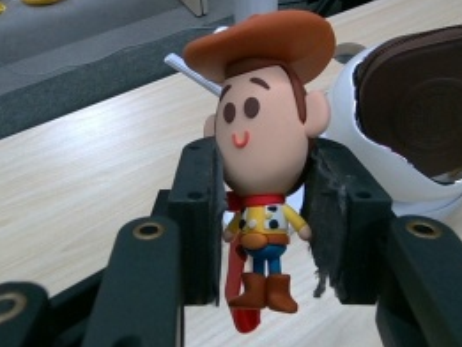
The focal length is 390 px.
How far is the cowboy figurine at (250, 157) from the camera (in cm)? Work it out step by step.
Physical size ~ 6.7 cm
Edge pixels: (239, 307), (262, 15)
Size in pixels = sqrt((262 - 239)**2 + (307 - 15)**2) = 293 px
Depth = focal length * physical size / size in pixels = 390 * 6.7 / 293 = 8.9 cm
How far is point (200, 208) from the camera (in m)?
0.074
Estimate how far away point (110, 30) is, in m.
1.781
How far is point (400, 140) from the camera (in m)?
0.279
